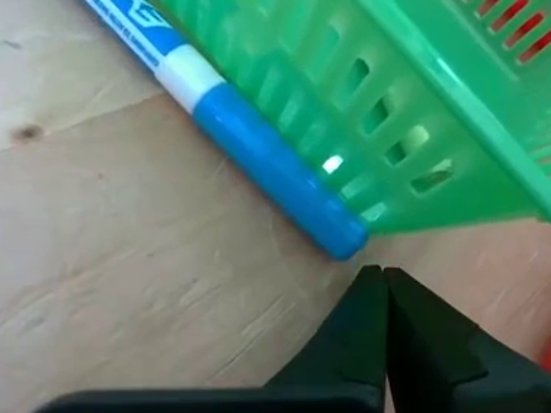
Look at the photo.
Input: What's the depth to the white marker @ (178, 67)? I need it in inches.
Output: 4.7 in
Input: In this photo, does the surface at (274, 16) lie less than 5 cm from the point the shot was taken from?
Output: no
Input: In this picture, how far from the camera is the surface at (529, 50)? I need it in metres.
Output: 0.174 m
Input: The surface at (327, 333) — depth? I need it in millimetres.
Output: 74 mm
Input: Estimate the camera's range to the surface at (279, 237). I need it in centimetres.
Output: 12.6 cm
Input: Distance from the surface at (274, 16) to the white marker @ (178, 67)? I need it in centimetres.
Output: 3.3 cm
